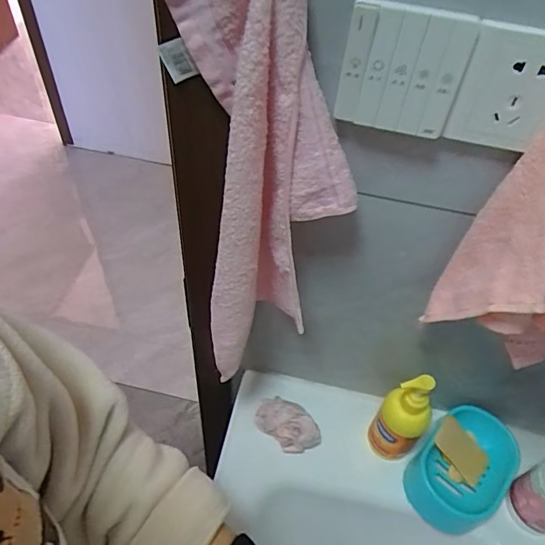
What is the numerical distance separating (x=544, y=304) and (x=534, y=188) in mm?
89

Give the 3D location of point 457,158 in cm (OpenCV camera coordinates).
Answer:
(15.2, -9.4, 38.4)

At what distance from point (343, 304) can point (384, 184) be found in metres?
0.182

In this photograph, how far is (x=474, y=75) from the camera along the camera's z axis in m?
0.334

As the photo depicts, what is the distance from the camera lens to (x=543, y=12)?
305mm

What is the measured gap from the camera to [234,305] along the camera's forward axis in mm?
465

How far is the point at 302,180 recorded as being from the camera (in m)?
0.391

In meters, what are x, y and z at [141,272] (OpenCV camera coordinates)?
(-0.490, -0.001, 1.743)

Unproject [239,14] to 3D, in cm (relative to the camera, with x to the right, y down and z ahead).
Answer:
(-2.3, -17.7, 32.2)

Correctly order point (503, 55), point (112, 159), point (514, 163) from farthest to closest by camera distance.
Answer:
point (112, 159), point (514, 163), point (503, 55)

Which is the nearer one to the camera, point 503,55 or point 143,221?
point 503,55

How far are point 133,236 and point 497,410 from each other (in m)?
1.478

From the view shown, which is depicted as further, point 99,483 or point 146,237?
point 146,237

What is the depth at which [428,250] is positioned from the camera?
474mm

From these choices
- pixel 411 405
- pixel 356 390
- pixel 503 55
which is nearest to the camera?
pixel 503 55

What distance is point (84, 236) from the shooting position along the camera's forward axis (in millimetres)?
1821

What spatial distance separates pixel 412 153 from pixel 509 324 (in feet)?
0.580

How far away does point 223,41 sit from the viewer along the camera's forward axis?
34.2cm

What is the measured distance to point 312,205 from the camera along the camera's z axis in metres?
0.407

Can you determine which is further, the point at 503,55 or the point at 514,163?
the point at 514,163

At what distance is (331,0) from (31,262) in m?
1.734

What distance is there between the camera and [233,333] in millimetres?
495

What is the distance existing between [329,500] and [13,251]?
1611mm
